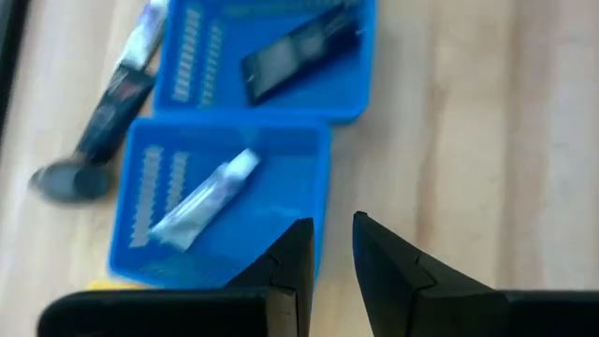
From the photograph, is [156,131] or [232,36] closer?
[156,131]

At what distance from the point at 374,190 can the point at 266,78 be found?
12.0cm

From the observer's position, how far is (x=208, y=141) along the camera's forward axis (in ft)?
0.768

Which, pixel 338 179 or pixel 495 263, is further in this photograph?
pixel 338 179

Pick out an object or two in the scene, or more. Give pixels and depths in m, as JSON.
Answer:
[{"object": "dark bottle", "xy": [299, 47], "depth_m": 0.220}, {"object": "white tube", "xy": [201, 201], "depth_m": 0.229}]

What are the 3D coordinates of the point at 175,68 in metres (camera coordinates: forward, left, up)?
(0.229, 0.096, 0.078)

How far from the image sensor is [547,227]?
17.5 cm

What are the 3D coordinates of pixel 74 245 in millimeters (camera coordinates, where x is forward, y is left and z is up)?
(309, 234, -76)

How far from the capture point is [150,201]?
9.20 inches

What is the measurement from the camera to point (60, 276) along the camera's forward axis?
0.310 m

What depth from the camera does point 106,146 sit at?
289mm

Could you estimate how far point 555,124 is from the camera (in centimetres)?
18.0

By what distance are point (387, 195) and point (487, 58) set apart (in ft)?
0.364

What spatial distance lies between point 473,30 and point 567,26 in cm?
5.1

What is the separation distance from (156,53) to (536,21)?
316 mm

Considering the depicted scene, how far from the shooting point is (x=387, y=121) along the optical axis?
0.215m

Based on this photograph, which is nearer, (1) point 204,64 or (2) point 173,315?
(2) point 173,315

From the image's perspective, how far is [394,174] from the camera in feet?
0.685
